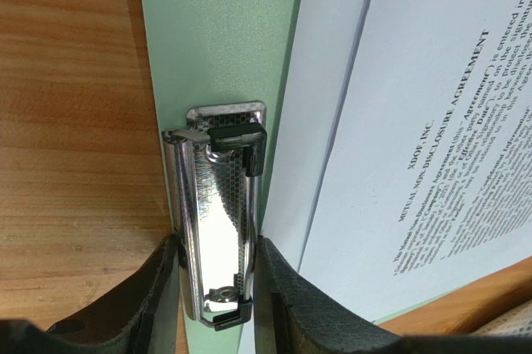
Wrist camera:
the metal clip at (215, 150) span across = 0.029 metres
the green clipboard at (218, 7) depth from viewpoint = 0.104 metres
